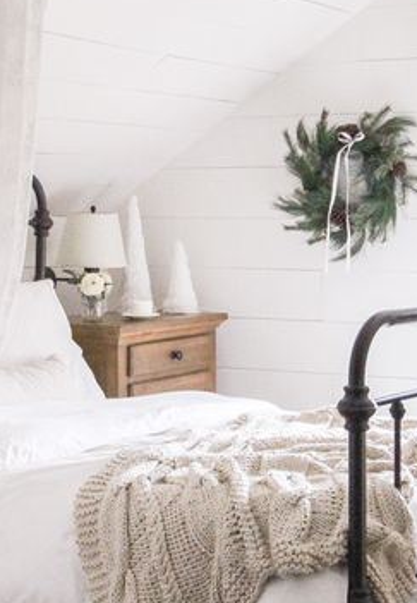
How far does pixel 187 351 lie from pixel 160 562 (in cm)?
280

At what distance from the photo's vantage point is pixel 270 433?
4491 millimetres

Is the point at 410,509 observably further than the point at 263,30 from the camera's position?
No

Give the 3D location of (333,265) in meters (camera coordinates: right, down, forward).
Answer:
(0.57, -0.16, 6.47)

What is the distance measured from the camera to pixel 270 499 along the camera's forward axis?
3649 millimetres

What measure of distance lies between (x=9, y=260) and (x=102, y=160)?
285cm

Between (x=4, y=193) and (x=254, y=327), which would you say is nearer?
(x=4, y=193)

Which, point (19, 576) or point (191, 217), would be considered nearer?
point (19, 576)

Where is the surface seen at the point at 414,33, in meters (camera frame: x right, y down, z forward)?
(0.91, -1.18, 6.22)

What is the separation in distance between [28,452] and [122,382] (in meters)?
1.68

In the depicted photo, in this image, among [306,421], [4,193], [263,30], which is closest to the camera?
[4,193]

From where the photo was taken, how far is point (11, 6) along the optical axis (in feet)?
11.4

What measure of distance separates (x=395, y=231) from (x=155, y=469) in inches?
108

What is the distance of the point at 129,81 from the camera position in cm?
584

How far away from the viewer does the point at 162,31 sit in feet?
18.3

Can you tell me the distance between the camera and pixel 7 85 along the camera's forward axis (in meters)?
3.51

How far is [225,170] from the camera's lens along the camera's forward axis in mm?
6668

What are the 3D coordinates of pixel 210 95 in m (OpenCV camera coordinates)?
(0.01, -0.92, 6.38)

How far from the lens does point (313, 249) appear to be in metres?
6.50

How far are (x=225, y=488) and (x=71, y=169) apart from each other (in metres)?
2.82

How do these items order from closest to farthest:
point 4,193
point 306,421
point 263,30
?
point 4,193 → point 306,421 → point 263,30

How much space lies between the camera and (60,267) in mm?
6290

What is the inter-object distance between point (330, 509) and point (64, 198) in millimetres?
3146
